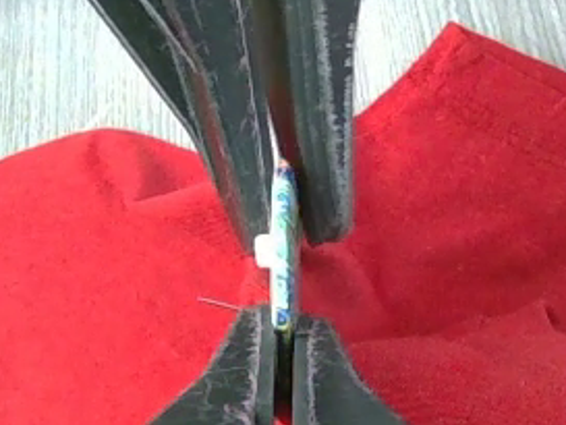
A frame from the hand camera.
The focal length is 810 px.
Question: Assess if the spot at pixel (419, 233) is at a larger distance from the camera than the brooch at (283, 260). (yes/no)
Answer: yes

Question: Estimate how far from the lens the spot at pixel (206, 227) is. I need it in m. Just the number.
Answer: 0.331

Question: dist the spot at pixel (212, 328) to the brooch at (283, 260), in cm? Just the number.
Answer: 17.8

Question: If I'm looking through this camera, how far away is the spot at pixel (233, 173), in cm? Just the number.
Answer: 14.7

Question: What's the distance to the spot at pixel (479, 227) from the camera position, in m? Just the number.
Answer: 0.285

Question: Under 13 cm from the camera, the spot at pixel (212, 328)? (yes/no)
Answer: no

